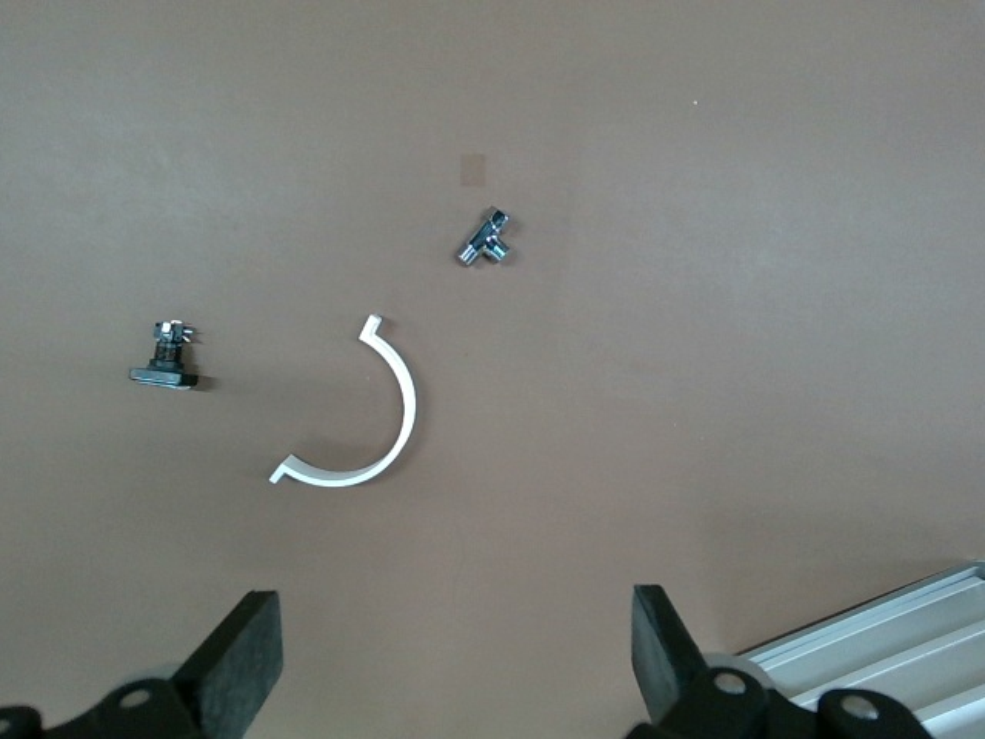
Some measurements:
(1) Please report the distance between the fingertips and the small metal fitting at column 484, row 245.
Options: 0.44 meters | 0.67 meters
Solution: 0.44 meters
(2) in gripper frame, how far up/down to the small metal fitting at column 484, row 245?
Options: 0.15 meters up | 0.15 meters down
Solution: 0.15 meters up
